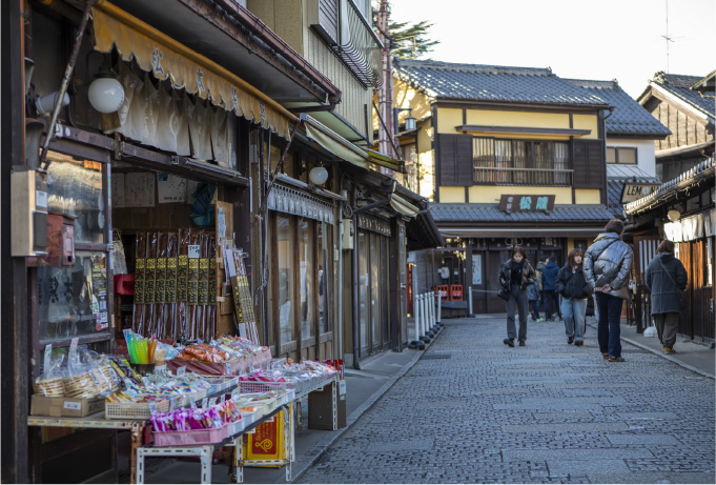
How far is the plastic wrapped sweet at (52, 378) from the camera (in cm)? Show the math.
Edges: (56, 354), (56, 397)
Physical size ≈ 26.1 cm
Size in the image = 397 − 354 = 43 px
Focal length ≈ 760 px
Depth = focal length × physical size / size in the image = 760 × 26.1 / 43 = 461.3 cm
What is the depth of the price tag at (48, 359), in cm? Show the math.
Edges: (48, 344), (46, 374)
Physical size ≈ 19.4 cm
Size in the image = √((48 − 46)² + (374 − 344)²) = 30 px
Depth = focal length × physical size / size in the image = 760 × 19.4 / 30 = 491.5 cm
